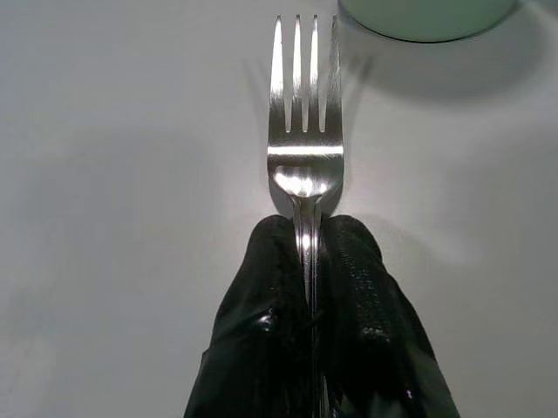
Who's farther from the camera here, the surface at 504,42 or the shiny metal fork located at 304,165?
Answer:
the surface at 504,42
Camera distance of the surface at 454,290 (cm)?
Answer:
~9.8 centimeters
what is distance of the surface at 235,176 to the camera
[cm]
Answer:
~12.3 centimeters
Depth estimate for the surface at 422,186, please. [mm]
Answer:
~114 millimeters
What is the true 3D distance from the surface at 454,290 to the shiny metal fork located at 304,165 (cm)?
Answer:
~5.5 centimeters
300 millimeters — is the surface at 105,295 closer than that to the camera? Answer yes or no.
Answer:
yes
